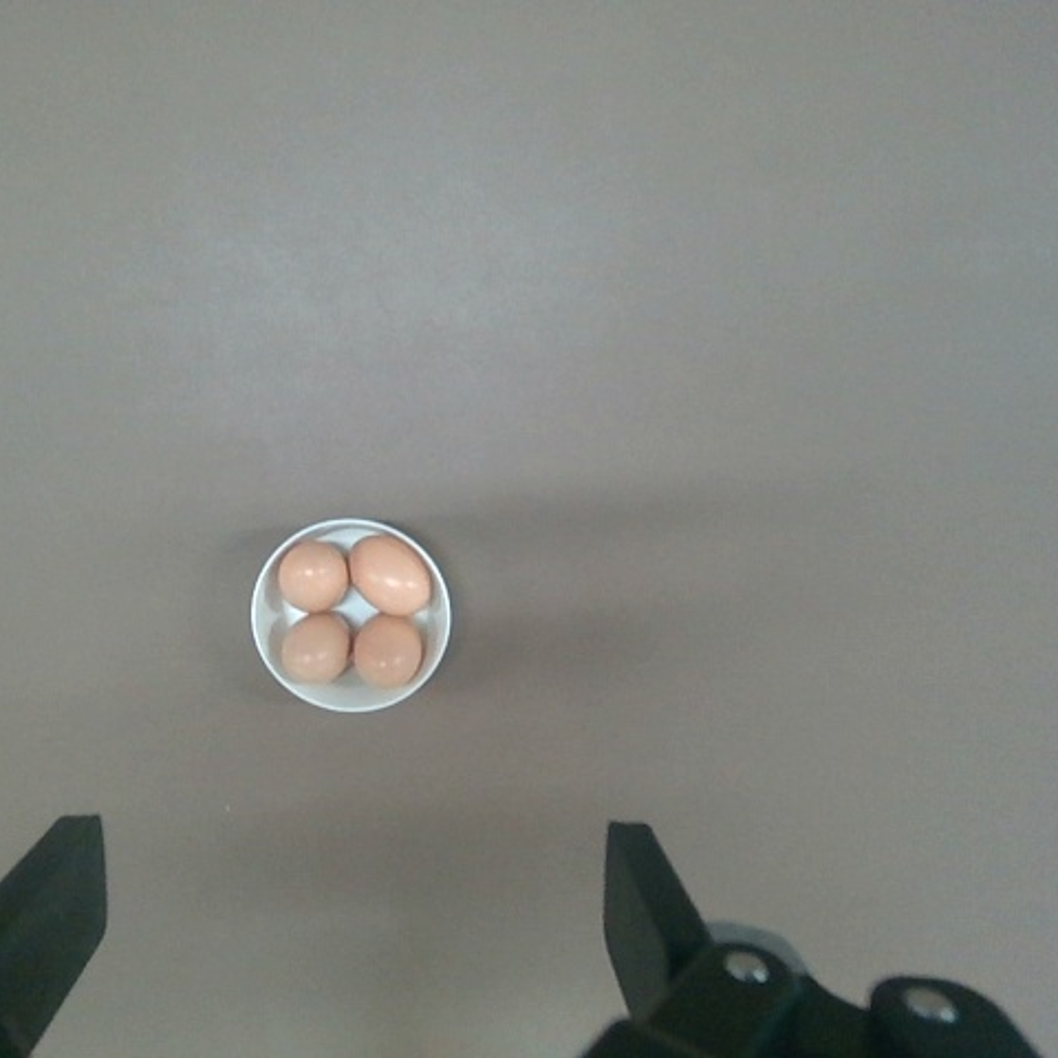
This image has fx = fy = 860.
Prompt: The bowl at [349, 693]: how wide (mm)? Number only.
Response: 121

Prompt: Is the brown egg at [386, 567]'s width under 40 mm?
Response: no

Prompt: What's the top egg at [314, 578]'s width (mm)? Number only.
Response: 40

